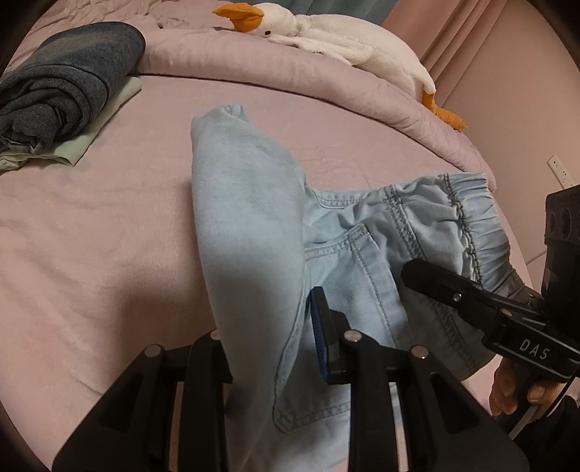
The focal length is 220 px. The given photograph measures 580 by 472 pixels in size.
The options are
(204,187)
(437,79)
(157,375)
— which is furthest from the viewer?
(437,79)

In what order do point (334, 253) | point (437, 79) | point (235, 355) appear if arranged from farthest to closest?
point (437, 79), point (334, 253), point (235, 355)

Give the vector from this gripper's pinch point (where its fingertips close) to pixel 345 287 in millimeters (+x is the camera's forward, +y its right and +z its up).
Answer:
(13, 38, 2)

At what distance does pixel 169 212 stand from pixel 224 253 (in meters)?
0.09

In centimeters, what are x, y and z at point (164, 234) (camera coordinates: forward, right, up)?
(13.8, -8.7, 0.3)

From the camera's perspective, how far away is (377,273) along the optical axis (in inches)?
5.71

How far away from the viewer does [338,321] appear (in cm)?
9.1

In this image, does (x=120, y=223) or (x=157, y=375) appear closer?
(x=157, y=375)

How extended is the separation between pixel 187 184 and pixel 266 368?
0.15 metres

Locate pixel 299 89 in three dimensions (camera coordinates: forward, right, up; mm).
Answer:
(312, 19, 251)

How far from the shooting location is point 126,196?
13.8 centimetres

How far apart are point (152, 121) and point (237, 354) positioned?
0.24 m

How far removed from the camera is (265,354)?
3.30 inches

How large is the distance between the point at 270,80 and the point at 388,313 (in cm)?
35.6

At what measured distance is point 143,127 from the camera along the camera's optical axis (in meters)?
0.18

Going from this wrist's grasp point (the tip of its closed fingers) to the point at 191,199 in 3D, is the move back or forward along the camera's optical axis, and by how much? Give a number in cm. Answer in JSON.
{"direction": "forward", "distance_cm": 2.9}

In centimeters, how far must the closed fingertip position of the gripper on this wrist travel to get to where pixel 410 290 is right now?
9.4

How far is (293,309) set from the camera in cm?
10.1

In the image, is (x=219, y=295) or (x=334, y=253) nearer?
(x=219, y=295)

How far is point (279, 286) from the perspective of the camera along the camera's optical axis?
0.10 m

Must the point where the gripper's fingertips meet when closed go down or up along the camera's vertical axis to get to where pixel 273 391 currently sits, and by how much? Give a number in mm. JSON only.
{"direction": "down", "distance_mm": 34}

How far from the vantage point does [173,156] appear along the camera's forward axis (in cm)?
17.3

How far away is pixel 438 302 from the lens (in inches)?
5.29

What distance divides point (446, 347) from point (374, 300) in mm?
77

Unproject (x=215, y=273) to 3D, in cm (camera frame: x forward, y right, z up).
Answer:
(9.0, -3.2, -1.5)

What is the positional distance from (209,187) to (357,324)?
11.7 centimetres

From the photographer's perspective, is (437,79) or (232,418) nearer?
(232,418)
